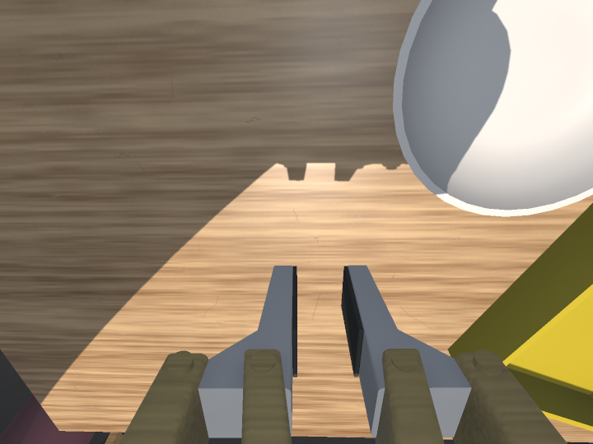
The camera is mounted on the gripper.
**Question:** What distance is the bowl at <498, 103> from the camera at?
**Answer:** 4.9 in

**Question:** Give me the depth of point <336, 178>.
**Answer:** 5.7 in

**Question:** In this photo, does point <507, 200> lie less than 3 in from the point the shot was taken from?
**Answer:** no

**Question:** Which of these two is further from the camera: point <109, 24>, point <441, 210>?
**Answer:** point <441, 210>

